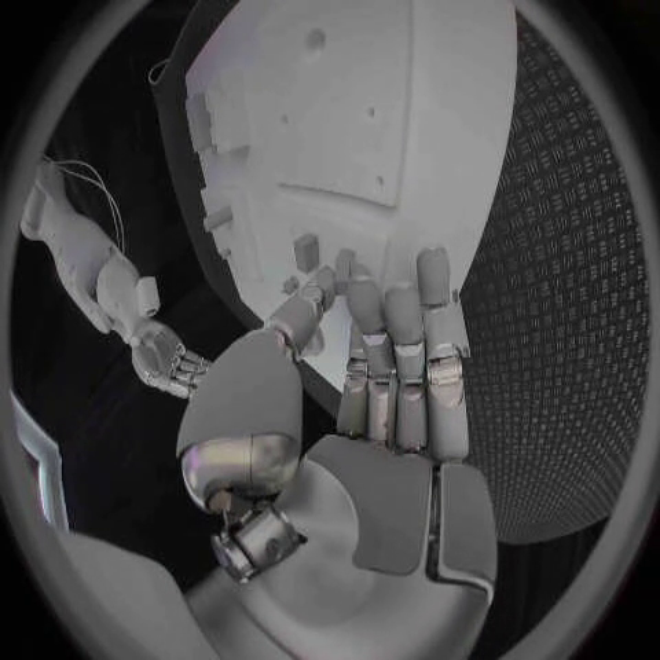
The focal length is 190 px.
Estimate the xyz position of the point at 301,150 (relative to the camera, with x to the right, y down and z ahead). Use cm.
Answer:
(-2.3, -10.3, 10.8)

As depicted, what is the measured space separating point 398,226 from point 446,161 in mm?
44

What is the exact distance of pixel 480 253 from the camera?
8.4cm

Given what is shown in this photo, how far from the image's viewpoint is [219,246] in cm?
28.1

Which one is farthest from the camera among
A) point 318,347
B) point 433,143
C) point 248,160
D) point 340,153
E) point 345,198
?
point 318,347

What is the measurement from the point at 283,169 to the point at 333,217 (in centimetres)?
5.6

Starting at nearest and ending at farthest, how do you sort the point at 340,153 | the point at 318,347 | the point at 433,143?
the point at 433,143 < the point at 340,153 < the point at 318,347

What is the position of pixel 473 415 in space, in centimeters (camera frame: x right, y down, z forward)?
(13.5, 6.6, 14.2)

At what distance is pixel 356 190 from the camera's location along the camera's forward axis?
4.04 inches

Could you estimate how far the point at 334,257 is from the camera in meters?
0.14

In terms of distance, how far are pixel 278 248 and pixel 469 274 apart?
0.589 ft

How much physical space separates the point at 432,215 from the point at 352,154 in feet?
0.18

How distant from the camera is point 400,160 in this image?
0.08m

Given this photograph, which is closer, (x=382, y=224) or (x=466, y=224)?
(x=466, y=224)

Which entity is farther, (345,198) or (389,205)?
(345,198)

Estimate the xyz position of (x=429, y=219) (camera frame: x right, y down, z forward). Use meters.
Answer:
(0.056, -0.052, 0.092)

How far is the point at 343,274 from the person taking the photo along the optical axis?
0.12 m

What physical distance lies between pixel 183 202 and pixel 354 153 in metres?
0.58

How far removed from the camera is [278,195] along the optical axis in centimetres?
15.3

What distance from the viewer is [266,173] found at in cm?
14.7

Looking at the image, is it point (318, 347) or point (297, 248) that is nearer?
point (297, 248)

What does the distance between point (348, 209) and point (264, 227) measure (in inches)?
4.45

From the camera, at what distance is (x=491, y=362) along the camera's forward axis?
109 mm
